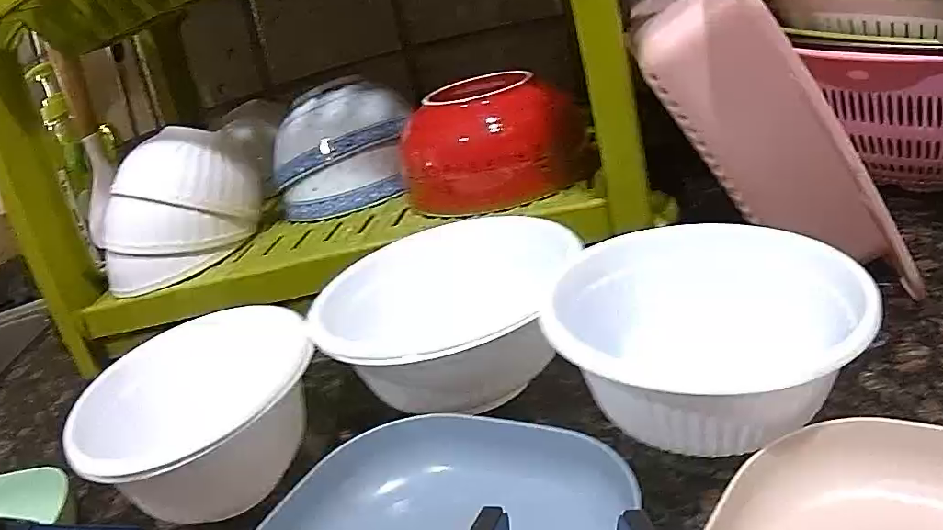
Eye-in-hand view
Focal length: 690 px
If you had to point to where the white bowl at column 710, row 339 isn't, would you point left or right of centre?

left

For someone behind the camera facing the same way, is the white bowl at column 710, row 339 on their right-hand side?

yes

